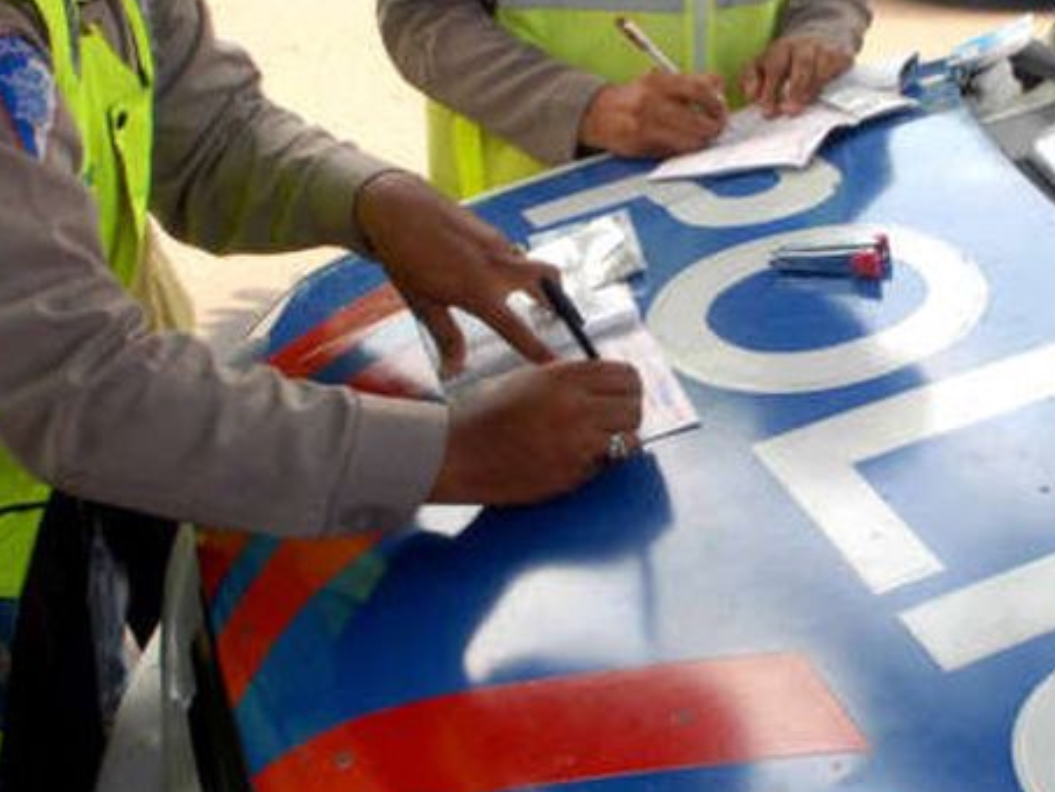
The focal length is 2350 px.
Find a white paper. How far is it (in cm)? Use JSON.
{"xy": [788, 131], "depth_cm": 197.2}
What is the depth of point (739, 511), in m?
1.465
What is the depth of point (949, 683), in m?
1.306
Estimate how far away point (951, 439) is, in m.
1.506
